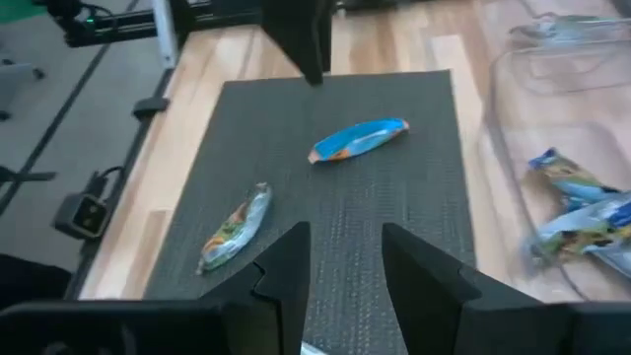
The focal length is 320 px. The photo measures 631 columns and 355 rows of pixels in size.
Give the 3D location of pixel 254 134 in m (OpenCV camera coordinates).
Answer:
(-0.091, -0.066, 0.466)

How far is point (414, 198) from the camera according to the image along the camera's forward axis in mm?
370

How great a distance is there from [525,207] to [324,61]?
0.861 ft

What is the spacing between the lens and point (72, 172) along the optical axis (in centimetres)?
168.6

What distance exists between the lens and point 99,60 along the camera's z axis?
2.243 m

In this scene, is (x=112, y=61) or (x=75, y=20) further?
(x=112, y=61)

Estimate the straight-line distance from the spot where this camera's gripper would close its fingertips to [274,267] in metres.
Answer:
0.043

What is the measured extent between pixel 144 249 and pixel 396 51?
0.464m

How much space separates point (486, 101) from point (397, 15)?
247 millimetres

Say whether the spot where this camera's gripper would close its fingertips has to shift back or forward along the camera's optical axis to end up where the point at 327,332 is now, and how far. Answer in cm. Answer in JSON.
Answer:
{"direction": "forward", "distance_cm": 20.2}

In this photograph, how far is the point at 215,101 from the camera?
1.709ft

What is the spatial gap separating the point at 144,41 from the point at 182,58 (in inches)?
5.23

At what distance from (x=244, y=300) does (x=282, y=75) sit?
0.511 m

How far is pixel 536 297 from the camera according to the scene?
29.7cm

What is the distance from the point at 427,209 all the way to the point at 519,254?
98 mm

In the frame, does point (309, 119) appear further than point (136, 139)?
No

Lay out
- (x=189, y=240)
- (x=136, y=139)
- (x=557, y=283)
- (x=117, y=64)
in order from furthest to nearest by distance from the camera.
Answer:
(x=117, y=64), (x=136, y=139), (x=189, y=240), (x=557, y=283)

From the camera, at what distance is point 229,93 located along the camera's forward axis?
0.525 metres

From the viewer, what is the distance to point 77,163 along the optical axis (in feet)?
5.637

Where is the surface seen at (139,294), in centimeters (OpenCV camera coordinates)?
(-20.3, 13.0, 36.3)

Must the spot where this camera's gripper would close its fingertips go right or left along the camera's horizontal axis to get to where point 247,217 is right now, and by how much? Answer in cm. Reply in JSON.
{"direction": "left", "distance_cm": 9.1}

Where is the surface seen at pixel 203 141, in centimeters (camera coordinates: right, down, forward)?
(-16.9, -5.8, 47.5)

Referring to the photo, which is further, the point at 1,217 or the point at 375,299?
the point at 1,217

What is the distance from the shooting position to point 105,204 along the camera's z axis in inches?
16.53

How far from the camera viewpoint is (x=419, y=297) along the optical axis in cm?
7.6

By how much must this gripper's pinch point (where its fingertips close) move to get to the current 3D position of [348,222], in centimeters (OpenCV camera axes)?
(2.5, 3.0, 26.0)

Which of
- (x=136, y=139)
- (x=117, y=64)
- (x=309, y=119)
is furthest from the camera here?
(x=117, y=64)
